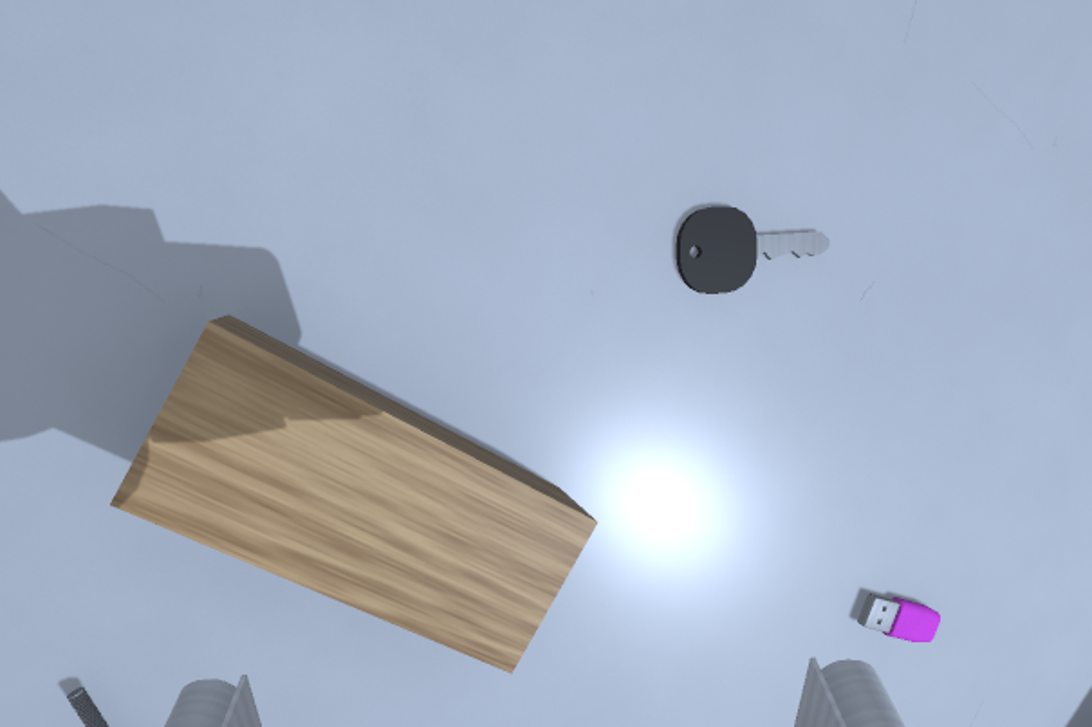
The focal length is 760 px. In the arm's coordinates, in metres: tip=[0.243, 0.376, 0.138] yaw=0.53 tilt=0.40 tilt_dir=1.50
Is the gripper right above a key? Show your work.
Key: pixel (731, 249)
Spot straight below the gripper: (439, 521)
Gap right in the picture ≈ 0.102 m
Gap up in the picture ≈ 0.070 m
Picture right, in the arm's axes = (cos(yaw), sin(yaw)) = (cos(0.53), sin(0.53)) = (0.863, 0.506)
Picture up, in the arm's axes = (-sin(yaw), cos(yaw)) = (-0.506, 0.863)
Move = gap right · picture right + gap up · picture up = 0.102 · (0.863, 0.506) + 0.070 · (-0.506, 0.863) = (0.053, 0.112) m
New position = tip + move = (0.243, 0.376) + (0.053, 0.112) = (0.296, 0.488) m
Length of the move = √(0.053² + 0.112²) = 0.124 m
Lined up (within 0.02 m)? 0.124 ≥ 0.02, so no
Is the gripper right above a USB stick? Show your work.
USB stick: pixel (899, 617)
Spot straight below the gripper: (439, 521)
Gap right in the picture ≈ 0.174 m
Gap up in the picture ≈ -0.065 m
Picture right, in the arm's axes = (cos(yaw), sin(yaw)) = (cos(0.53), sin(0.53)) = (0.863, 0.506)
Picture up, in the arm's axes = (-sin(yaw), cos(yaw)) = (-0.506, 0.863)
Move = gap right · picture right + gap up · picture up = 0.174 · (0.863, 0.506) + (-0.065) · (-0.506, 0.863) = (0.183, 0.032) m
New position = tip + move = (0.243, 0.376) + (0.183, 0.032) = (0.426, 0.408) m
Length of the move = √(0.183² + 0.032²) = 0.186 m
Lined up (within 0.02 m)? 0.186 ≥ 0.02, so no
